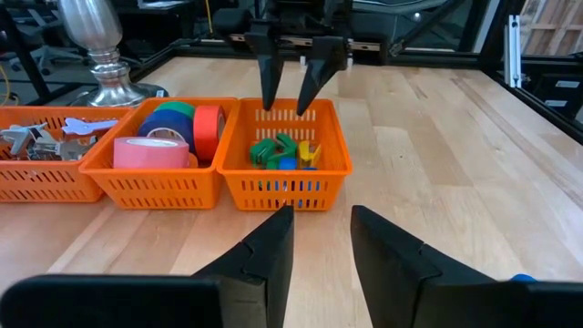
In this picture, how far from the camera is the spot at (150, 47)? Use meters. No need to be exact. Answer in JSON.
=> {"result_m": 1.95}
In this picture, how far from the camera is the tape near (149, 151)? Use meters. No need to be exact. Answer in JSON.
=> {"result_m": 0.26}
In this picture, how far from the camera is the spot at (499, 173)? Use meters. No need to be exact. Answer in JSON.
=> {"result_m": 0.36}
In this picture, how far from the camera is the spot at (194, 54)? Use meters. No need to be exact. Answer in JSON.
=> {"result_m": 0.73}
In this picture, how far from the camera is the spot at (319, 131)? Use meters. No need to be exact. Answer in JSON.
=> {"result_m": 0.39}
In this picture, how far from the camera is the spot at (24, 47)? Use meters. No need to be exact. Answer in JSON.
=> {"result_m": 2.22}
